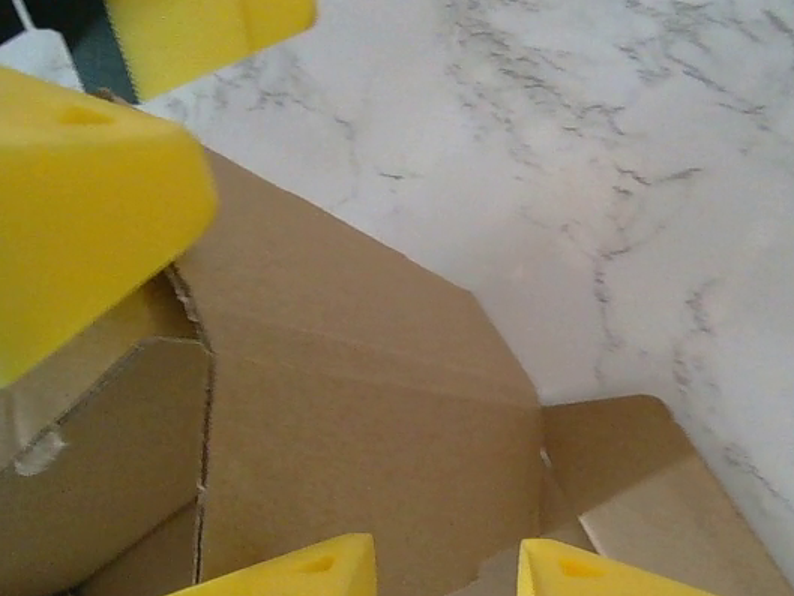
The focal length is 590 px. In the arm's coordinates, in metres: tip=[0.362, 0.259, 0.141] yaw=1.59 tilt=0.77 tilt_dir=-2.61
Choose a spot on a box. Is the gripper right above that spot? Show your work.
Box: at (299, 389)
Where the gripper would land: (605, 517)
Error right in the picture ~ -0.024 m
Error up in the picture ~ 0.028 m
Picture right, in the arm's axes = (cos(yaw), sin(yaw)) = (cos(1.59), sin(1.59)) = (-0.019, 1.000)
Picture up, in the arm's axes = (-sin(yaw), cos(yaw)) = (-1.000, -0.019)
Move = error right * picture right + error up * picture up = -0.024 * (-0.019, 1.000) + 0.028 * (-1.000, -0.019) = (-0.028, -0.025) m
Goal = tip + move = (0.362, 0.259) + (-0.028, -0.025) = (0.334, 0.234) m
Distance to move = sqrt((-0.028)**2 + (-0.025)**2) = 0.038 m
Lined up (within 0.02 m)? 0.038 >= 0.02, so no
